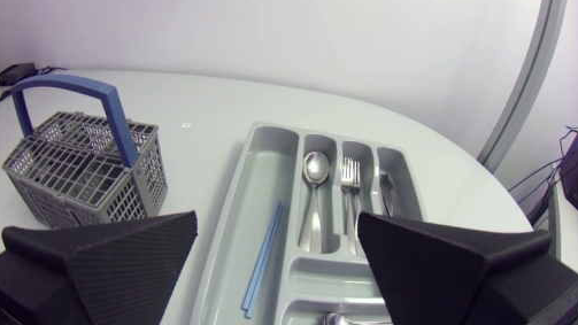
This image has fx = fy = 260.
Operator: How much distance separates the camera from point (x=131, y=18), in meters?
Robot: Around 0.606 meters.
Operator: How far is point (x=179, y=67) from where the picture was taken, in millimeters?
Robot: Its depth is about 716 millimeters.
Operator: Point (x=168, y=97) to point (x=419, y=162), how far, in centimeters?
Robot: Looks like 62.4 centimeters.
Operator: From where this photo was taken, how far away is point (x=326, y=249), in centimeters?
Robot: Depth: 32.7 centimeters.
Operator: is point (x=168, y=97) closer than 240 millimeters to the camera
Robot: no
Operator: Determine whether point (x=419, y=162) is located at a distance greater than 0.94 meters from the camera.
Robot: no
